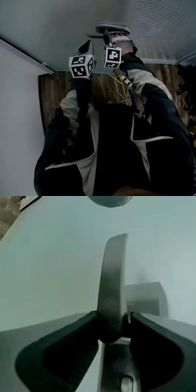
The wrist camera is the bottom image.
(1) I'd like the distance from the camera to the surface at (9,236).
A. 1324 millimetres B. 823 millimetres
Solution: B
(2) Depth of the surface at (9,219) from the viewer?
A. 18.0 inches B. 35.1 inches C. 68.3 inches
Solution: B
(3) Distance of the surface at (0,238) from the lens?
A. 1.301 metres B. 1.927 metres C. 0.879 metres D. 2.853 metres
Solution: C
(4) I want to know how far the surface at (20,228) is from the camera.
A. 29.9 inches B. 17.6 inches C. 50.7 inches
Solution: A
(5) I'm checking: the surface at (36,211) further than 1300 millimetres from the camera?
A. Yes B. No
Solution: B
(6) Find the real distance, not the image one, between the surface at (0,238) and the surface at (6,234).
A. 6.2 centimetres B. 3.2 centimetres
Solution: A
